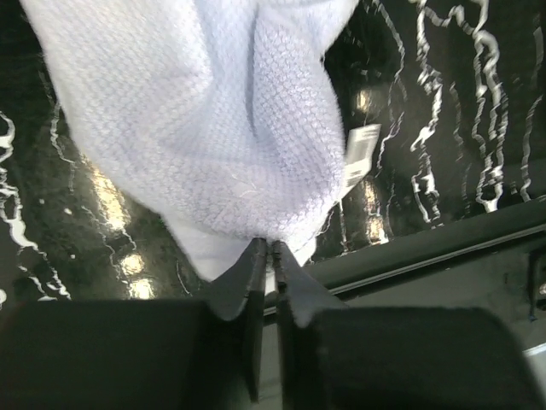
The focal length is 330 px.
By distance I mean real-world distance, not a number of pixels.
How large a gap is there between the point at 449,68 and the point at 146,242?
249 mm

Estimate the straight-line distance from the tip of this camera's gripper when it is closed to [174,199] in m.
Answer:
0.054

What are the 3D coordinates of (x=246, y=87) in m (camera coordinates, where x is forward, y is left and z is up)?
(0.186, 0.015, 0.068)

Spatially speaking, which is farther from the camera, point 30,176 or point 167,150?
point 30,176

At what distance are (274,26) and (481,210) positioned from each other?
22.7 cm

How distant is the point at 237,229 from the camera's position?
0.520 ft

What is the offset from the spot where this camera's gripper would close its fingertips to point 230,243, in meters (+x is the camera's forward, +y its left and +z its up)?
(0.017, 0.020, 0.001)

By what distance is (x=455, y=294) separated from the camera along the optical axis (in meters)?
0.293

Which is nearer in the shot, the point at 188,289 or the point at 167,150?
the point at 167,150

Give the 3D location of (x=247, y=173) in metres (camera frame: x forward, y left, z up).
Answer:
(0.165, 0.013, 0.017)

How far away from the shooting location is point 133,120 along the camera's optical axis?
0.162 meters

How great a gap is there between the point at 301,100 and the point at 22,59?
0.156 meters

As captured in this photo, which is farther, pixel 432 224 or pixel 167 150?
pixel 432 224

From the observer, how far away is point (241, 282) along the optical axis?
95mm

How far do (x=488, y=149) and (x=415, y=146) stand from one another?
0.069m

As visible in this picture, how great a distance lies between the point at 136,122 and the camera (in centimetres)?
16.2

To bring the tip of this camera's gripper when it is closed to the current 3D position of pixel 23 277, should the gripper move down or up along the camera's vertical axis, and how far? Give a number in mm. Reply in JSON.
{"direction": "down", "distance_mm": 25}

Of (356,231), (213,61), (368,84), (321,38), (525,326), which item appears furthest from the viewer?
(525,326)

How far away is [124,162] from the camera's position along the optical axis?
0.529ft

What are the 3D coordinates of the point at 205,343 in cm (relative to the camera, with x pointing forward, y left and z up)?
(3.4, 0.7, -1.4)

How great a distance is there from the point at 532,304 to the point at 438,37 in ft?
0.860

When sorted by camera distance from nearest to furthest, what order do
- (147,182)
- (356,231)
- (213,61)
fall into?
(147,182), (213,61), (356,231)

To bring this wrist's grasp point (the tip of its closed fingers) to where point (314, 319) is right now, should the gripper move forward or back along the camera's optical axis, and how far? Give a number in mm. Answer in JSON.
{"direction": "back", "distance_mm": 115}

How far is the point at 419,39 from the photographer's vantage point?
0.232m

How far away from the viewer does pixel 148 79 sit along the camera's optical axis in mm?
164

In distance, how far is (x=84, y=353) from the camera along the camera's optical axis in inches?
1.24

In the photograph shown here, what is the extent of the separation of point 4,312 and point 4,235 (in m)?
0.052
